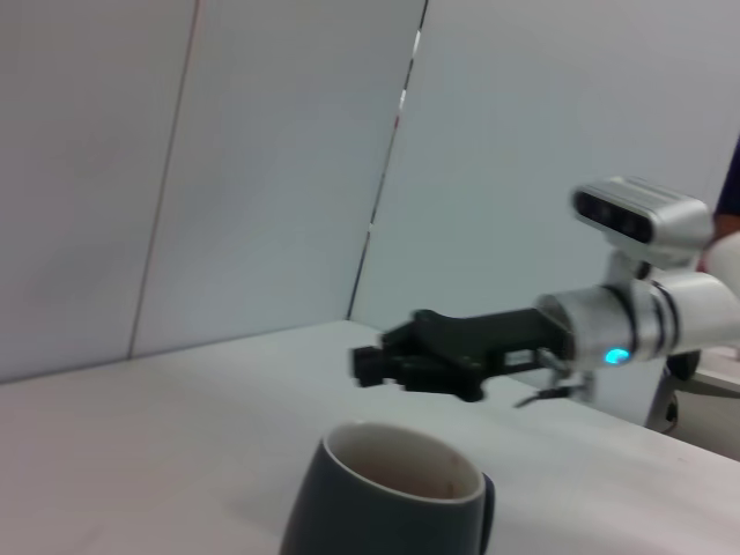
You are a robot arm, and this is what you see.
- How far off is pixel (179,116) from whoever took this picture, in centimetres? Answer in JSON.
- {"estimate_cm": 57.6}
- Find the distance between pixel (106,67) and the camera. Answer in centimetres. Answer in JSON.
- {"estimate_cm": 50.2}
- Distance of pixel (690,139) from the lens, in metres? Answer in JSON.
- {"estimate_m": 0.824}
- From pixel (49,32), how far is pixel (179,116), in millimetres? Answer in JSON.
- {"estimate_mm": 134}
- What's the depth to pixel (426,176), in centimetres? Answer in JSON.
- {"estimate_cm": 95.8}
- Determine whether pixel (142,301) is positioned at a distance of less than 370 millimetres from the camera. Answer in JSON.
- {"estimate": false}
